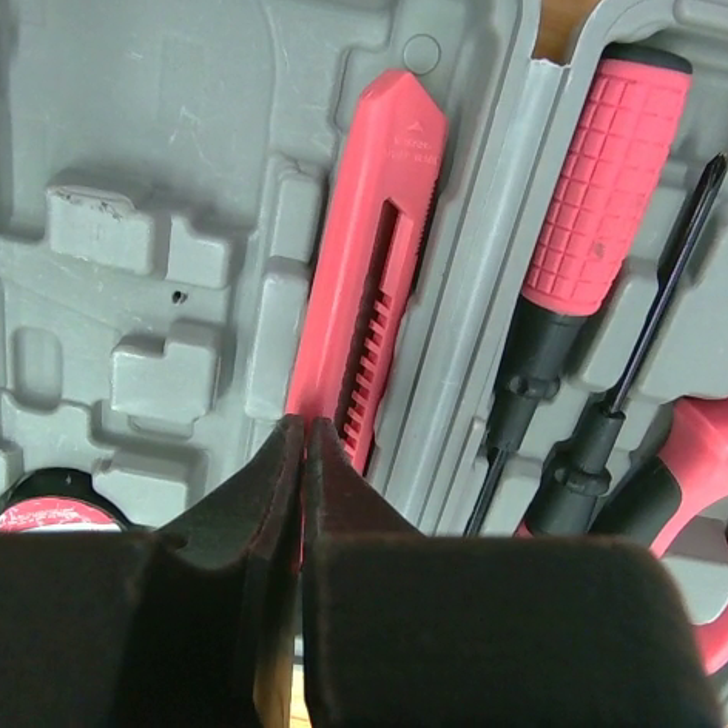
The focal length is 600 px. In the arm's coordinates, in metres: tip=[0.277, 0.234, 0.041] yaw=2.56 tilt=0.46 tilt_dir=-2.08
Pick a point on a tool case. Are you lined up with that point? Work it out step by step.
Tool case: pixel (130, 148)
Where the gripper would land: (312, 401)
Gap right in the picture ≈ -0.044 m
Gap up in the picture ≈ 0.065 m
Picture right, in the arm's axes = (cos(yaw), sin(yaw)) = (cos(2.56), sin(2.56)) = (-0.836, 0.549)
Picture up, in the arm's axes = (-sin(yaw), cos(yaw)) = (-0.549, -0.836)
Move = gap right × picture right + gap up × picture up = -0.044 × (-0.836, 0.549) + 0.065 × (-0.549, -0.836) = (0.001, -0.078) m
Goal = tip + move = (0.277, 0.234) + (0.001, -0.078) = (0.278, 0.156) m
Length of the move = √(0.001² + (-0.078)²) = 0.078 m
Lined up (within 0.02 m)? 0.078 ≥ 0.02, so no
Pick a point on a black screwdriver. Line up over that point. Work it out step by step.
Black screwdriver: pixel (576, 481)
Where the gripper would land: (312, 401)
Gap right in the picture ≈ 0.071 m
Gap up in the picture ≈ -0.018 m
Picture right, in the arm's axes = (cos(yaw), sin(yaw)) = (cos(2.56), sin(2.56)) = (-0.836, 0.549)
Picture up, in the arm's axes = (-sin(yaw), cos(yaw)) = (-0.549, -0.836)
Move = gap right × picture right + gap up × picture up = 0.071 × (-0.836, 0.549) + (-0.018) × (-0.549, -0.836) = (-0.049, 0.054) m
Goal = tip + move = (0.277, 0.234) + (-0.049, 0.054) = (0.228, 0.288) m
Length of the move = √((-0.049)² + 0.054²) = 0.073 m
Already lined up (within 0.02 m)? 0.073 ≥ 0.02, so no
